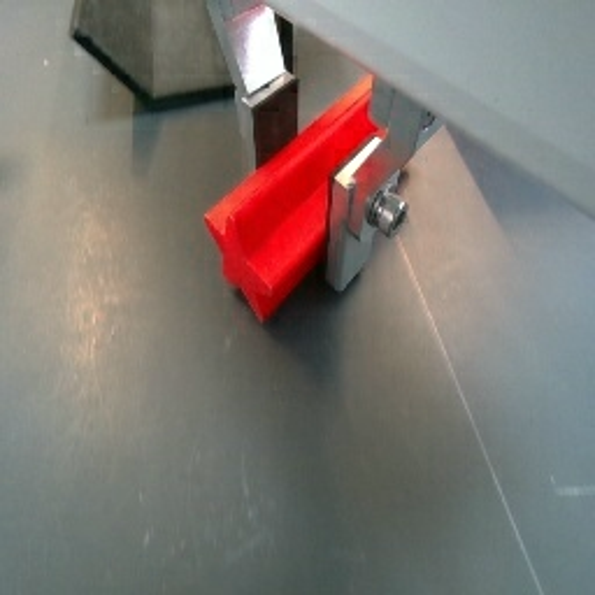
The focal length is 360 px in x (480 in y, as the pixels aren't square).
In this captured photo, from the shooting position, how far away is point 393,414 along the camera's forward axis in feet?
0.399

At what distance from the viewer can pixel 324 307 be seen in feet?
0.461

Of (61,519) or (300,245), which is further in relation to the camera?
(300,245)

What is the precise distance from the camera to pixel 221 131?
18.9 cm

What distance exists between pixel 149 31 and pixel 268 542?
0.225 m

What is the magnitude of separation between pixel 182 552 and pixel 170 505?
0.42 inches

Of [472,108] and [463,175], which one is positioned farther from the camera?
[463,175]

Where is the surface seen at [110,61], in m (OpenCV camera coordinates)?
(-0.088, -0.087, 0.176)

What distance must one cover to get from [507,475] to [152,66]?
0.224 meters

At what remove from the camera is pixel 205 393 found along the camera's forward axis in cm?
12.5

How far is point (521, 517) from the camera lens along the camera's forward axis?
107 millimetres

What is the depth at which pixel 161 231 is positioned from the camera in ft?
0.520

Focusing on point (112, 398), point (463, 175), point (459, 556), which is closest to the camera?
point (459, 556)

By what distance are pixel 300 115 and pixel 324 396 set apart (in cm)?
12.2

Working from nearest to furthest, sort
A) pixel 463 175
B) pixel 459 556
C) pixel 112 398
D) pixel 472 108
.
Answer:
1. pixel 472 108
2. pixel 459 556
3. pixel 112 398
4. pixel 463 175

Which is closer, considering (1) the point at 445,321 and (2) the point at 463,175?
(1) the point at 445,321

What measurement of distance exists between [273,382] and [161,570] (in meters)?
0.053

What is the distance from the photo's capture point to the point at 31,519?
10.7cm

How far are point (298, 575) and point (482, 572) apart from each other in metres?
0.052

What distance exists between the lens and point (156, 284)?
14.6 centimetres

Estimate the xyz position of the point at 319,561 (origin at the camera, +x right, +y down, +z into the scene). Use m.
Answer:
(0.008, 0.056, 0.102)

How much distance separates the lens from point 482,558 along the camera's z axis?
10.2 centimetres

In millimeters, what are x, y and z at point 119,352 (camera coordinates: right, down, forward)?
(-63, 15, 132)
